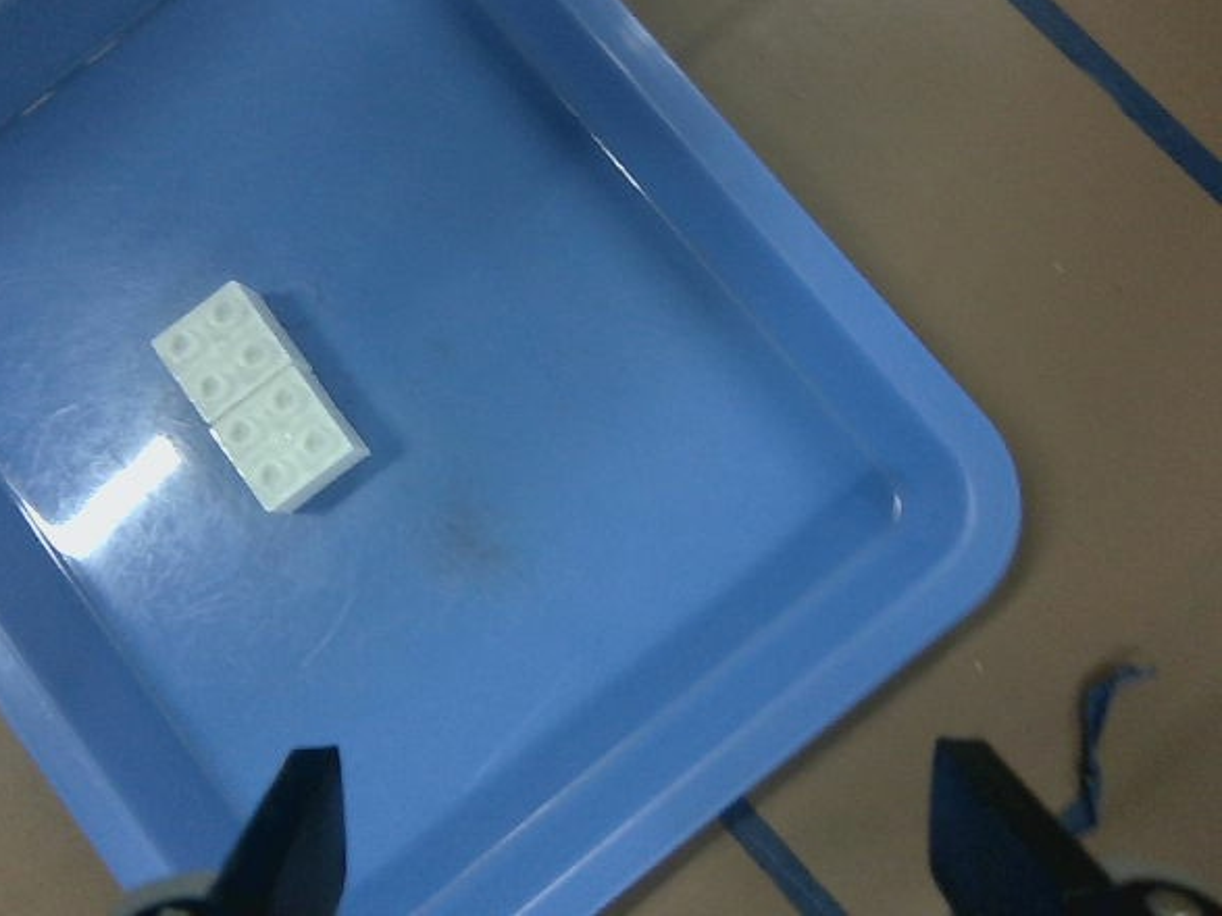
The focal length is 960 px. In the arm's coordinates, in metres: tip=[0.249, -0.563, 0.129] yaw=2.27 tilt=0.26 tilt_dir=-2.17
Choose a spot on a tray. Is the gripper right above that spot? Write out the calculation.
Tray: at (673, 494)
Going straight down, the gripper lands at: (634, 679)
Error right in the picture: about 0.013 m
Error up in the picture: about 0.054 m
Picture right, in the arm's axes = (cos(yaw), sin(yaw)) = (cos(2.27), sin(2.27)) = (-0.644, 0.765)
Picture up, in the arm's axes = (-sin(yaw), cos(yaw)) = (-0.765, -0.644)
Move = error right * picture right + error up * picture up = 0.013 * (-0.644, 0.765) + 0.054 * (-0.765, -0.644) = (-0.050, -0.025) m
Goal = tip + move = (0.249, -0.563) + (-0.050, -0.025) = (0.199, -0.588) m
Length of the move = sqrt((-0.050)^2 + (-0.025)^2) = 0.056 m
Lined up (within 0.02 m)? 0.056 >= 0.02, so no
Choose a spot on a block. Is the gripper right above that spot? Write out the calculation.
Block: at (290, 442)
Going straight down, the gripper lands at: (634, 679)
Error right in the picture: about -0.101 m
Error up in the picture: about 0.072 m
Picture right, in the arm's axes = (cos(yaw), sin(yaw)) = (cos(2.27), sin(2.27)) = (-0.644, 0.765)
Picture up, in the arm's axes = (-sin(yaw), cos(yaw)) = (-0.765, -0.644)
Move = error right * picture right + error up * picture up = -0.101 * (-0.644, 0.765) + 0.072 * (-0.765, -0.644) = (0.010, -0.124) m
Goal = tip + move = (0.249, -0.563) + (0.010, -0.124) = (0.259, -0.687) m
Length of the move = sqrt(0.010^2 + (-0.124)^2) = 0.124 m
Lined up (within 0.02 m)? 0.124 >= 0.02, so no
